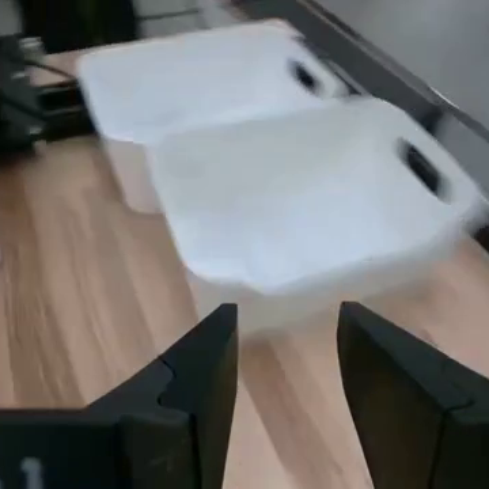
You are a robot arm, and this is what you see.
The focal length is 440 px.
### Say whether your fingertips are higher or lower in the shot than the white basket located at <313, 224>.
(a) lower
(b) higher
a

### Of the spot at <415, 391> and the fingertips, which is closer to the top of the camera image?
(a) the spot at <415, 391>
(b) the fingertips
b

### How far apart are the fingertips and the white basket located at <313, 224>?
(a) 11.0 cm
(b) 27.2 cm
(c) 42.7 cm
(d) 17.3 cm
b

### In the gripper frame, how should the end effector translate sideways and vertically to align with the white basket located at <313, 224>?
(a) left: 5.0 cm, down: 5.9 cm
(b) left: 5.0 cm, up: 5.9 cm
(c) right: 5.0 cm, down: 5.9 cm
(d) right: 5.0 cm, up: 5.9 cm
c

